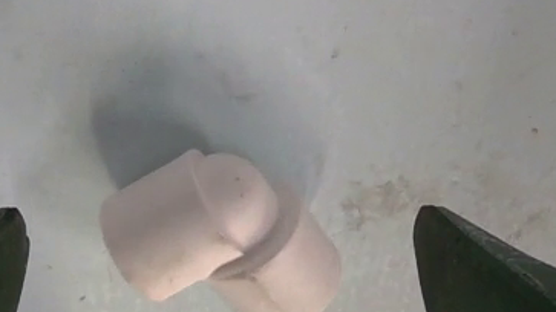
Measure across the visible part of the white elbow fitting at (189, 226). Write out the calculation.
Real span ~ 7.2 cm
Edge pixels: (104, 201), (339, 270)
Span in the image = sqrt((339 - 104)**2 + (270 - 201)**2) = 245 px
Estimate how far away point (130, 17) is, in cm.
17.8
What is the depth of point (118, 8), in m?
0.176
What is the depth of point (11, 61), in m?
0.177
